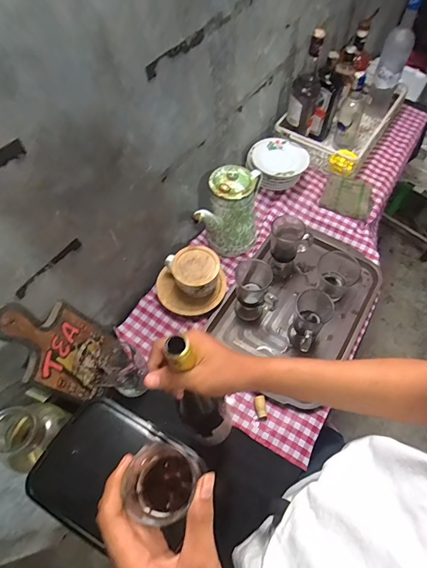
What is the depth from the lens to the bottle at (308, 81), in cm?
87.3
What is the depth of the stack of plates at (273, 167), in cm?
94.8
